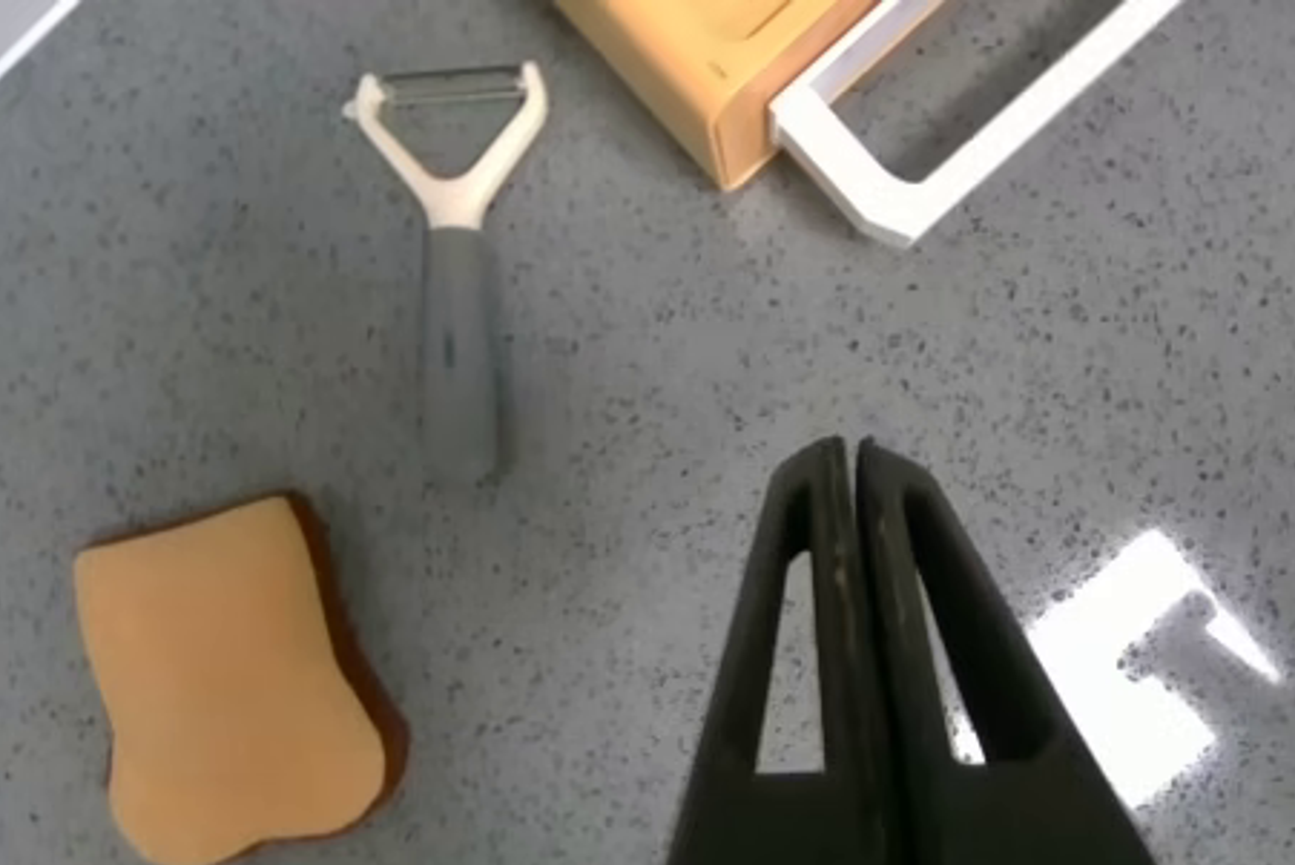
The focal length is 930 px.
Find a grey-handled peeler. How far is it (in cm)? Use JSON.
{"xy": [455, 260], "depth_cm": 30.9}
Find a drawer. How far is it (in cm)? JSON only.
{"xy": [704, 73], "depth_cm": 24.3}
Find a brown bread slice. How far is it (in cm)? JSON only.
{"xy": [228, 719], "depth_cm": 30.9}
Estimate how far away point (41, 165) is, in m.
0.325
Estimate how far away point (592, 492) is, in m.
0.326
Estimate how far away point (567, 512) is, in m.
0.327
